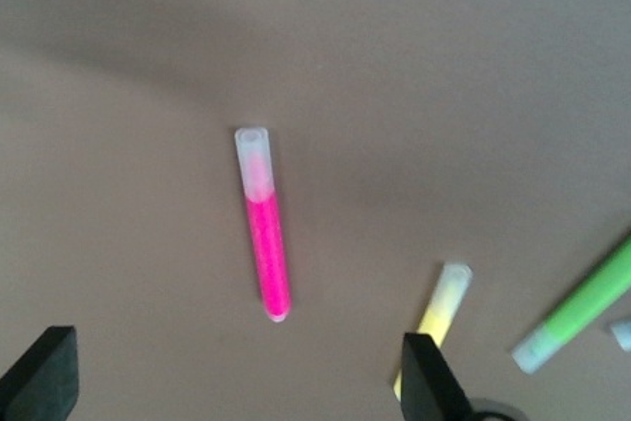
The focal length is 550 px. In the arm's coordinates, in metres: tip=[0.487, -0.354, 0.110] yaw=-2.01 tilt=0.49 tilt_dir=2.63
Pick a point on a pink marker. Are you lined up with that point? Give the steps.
Pink marker: at (252, 140)
Going straight down, the gripper lands at: (260, 155)
Offset right in the picture ≈ -0.003 m
Offset up in the picture ≈ 0.007 m
Picture right, in the arm's axes = (cos(yaw), sin(yaw)) = (cos(-2.01), sin(-2.01)) = (-0.425, -0.905)
Picture up, in the arm's axes = (-sin(yaw), cos(yaw)) = (0.905, -0.425)
Move = offset right × picture right + offset up × picture up = -0.003 × (-0.425, -0.905) + 0.007 × (0.905, -0.425) = (0.008, 0.000) m
Goal = tip + move = (0.487, -0.354) + (0.008, 0.000) = (0.495, -0.354) m
Length of the move = √(0.008² + 0.000²) = 0.008 m
Lined up (within 0.02 m)? 0.008 < 0.02, so yes
